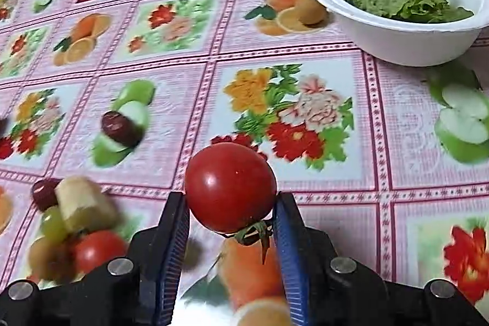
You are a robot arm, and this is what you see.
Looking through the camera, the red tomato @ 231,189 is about 11 centimeters away.
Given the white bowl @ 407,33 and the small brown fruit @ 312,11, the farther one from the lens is the small brown fruit.
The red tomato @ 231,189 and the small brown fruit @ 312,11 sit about 20 centimeters from each other.
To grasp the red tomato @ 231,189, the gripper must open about 3 centimeters.
